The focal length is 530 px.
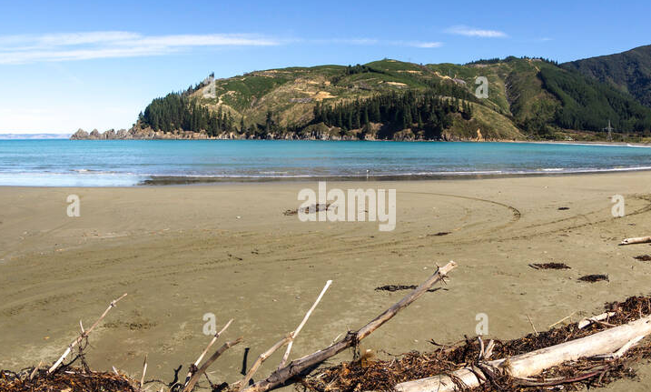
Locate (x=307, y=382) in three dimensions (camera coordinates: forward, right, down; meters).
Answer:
(5.91, -0.20, 2.14)

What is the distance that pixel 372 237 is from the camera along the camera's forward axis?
1424cm

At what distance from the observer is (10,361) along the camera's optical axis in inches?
268

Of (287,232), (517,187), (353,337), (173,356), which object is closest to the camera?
(353,337)

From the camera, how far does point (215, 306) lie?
8.79m

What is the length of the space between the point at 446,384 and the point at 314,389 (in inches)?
57.2

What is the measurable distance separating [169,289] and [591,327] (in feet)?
23.3

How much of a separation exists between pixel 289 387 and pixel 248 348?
1.32 metres

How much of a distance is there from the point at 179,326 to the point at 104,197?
17.4 meters

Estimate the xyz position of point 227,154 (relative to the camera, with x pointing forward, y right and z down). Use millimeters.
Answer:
(75159, -13473, -5582)

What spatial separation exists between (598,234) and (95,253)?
506 inches

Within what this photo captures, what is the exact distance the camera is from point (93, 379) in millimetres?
5588

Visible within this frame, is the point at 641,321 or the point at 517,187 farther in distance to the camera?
the point at 517,187

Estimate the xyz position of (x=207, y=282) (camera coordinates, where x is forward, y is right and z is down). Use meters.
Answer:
(10.27, -2.28, 1.69)

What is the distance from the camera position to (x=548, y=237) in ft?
44.8

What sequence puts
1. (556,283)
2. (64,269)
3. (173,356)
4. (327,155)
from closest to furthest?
1. (173,356)
2. (556,283)
3. (64,269)
4. (327,155)

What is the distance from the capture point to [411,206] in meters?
20.1

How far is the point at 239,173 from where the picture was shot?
39.5 metres

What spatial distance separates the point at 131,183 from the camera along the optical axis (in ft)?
107

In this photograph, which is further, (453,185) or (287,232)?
(453,185)

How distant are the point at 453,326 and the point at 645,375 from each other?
252cm

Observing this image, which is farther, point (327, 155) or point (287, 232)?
point (327, 155)

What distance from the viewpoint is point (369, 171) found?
136 ft
